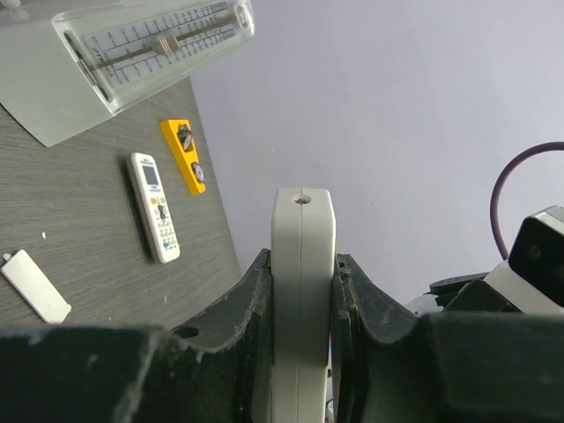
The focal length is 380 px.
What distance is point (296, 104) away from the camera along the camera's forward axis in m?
0.838

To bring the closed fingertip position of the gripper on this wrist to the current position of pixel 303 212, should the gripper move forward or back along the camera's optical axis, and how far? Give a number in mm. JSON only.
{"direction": "back", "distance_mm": 31}

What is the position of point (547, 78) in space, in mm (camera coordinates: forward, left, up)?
(766, -573, 286)

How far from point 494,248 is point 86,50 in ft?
2.637

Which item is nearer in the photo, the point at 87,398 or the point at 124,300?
the point at 87,398

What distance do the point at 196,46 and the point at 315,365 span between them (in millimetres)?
274

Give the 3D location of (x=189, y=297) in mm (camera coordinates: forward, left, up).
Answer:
(534, 126, -118)

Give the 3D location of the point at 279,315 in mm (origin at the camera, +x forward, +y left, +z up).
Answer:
(122, 0, -33)

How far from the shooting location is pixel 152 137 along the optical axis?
1.835 feet

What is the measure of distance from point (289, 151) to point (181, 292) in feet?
1.406

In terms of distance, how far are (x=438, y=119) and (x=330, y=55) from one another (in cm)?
27.6

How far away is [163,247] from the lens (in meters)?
0.451

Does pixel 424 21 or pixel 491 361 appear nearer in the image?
pixel 491 361

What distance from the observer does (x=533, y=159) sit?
771mm

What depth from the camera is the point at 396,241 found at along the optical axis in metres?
0.813

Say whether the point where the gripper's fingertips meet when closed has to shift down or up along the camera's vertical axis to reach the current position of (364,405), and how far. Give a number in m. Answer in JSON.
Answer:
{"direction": "down", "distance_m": 0.019}

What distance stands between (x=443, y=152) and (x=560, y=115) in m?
0.262

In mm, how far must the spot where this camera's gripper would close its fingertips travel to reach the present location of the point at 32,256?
242

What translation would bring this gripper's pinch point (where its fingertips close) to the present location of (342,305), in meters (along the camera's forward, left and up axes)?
(-0.050, -0.006, -0.006)

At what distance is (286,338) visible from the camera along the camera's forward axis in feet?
0.407

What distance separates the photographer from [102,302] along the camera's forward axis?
356 millimetres

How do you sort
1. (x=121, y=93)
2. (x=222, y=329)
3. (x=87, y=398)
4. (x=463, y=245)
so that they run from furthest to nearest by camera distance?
(x=463, y=245)
(x=121, y=93)
(x=222, y=329)
(x=87, y=398)

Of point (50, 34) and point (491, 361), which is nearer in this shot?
point (491, 361)

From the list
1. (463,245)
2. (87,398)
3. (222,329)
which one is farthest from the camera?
(463,245)

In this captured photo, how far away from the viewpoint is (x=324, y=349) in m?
0.125

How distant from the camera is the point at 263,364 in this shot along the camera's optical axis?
0.321ft

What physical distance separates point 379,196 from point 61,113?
63.4 centimetres
